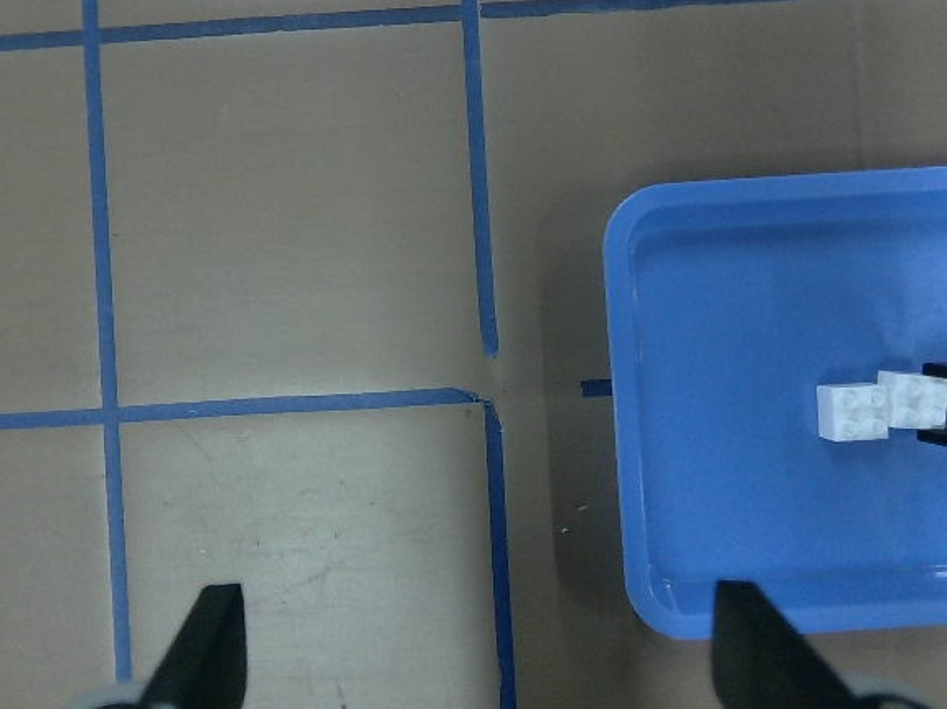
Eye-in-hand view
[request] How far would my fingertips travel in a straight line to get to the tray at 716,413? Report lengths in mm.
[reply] 356
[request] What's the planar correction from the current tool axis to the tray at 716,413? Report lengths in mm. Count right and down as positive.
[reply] (167, 38)
